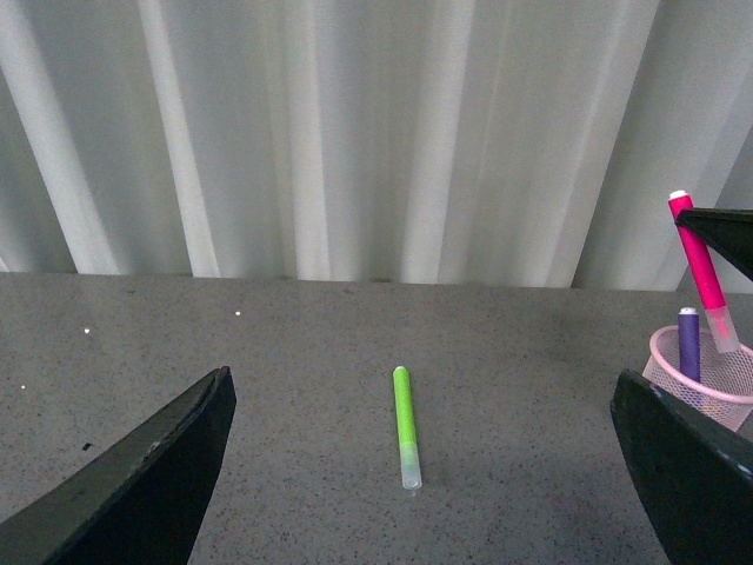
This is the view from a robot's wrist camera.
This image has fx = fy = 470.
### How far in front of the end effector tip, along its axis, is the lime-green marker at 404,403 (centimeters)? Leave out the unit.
25.5

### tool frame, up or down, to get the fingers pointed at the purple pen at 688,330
down

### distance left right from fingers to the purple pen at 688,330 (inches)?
right: 10.4

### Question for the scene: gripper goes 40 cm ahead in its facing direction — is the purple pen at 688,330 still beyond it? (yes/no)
No

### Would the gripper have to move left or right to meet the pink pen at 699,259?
right

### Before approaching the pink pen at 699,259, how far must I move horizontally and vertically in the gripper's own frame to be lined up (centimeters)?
right: 21.5, down: 7.4

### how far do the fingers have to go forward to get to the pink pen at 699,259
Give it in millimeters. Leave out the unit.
212

